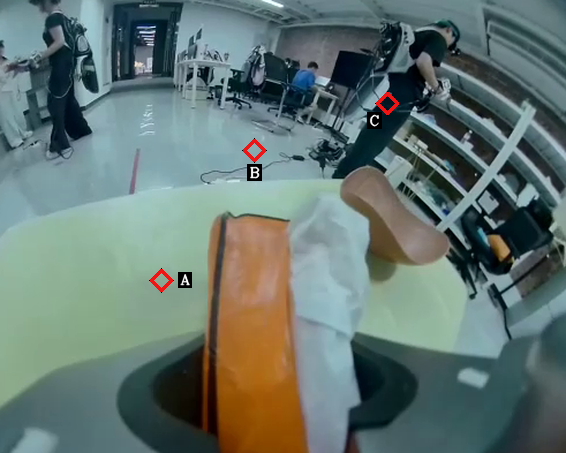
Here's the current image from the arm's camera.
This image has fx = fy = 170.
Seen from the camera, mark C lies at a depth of 99.8 cm.
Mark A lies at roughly 15.8 cm from the camera.
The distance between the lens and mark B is 155.7 cm.
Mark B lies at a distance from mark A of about 160.3 cm.
